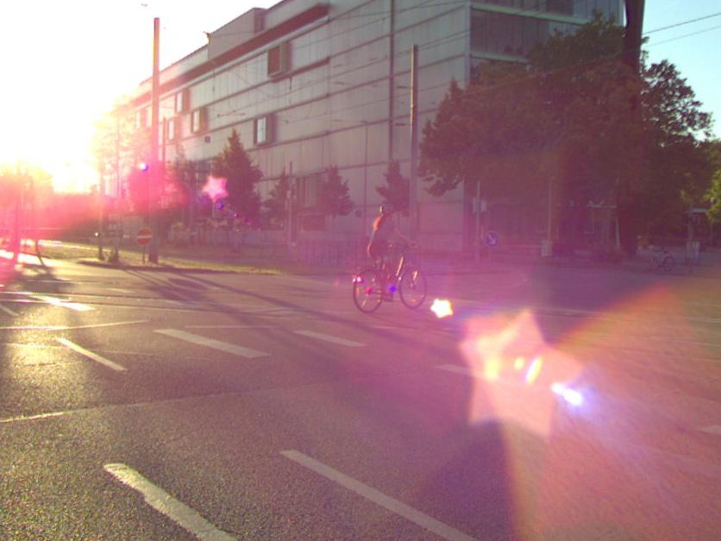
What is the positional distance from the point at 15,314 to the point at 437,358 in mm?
7528

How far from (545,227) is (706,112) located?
13.0m

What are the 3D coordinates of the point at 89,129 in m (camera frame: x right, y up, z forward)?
(-10.04, 5.06, 30.78)

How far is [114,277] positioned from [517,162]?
110ft

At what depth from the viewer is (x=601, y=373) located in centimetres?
880

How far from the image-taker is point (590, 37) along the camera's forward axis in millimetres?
59467

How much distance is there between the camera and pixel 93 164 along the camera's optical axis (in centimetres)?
3137

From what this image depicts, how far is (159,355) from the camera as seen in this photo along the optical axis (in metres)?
9.62

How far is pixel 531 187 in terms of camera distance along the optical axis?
62.7m

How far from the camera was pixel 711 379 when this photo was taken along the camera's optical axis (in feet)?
27.8

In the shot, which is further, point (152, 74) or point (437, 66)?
point (437, 66)

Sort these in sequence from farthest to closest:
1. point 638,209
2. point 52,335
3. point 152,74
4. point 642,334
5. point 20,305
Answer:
point 638,209 → point 152,74 → point 20,305 → point 642,334 → point 52,335

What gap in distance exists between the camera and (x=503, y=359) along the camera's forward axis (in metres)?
9.59

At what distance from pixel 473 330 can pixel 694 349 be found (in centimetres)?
276

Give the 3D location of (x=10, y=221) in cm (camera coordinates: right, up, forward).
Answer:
(-2357, 318, 5574)

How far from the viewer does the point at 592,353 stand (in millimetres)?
9985

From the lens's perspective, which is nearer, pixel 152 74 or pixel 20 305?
pixel 20 305

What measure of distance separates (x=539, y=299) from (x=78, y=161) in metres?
19.8

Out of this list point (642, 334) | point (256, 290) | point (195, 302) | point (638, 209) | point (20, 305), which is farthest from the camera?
point (638, 209)

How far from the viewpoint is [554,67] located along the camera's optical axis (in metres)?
58.7

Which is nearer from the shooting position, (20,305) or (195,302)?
(20,305)

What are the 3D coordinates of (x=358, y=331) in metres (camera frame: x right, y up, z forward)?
(-0.05, -0.79, 11.72)

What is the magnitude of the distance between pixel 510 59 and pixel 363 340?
2360 inches
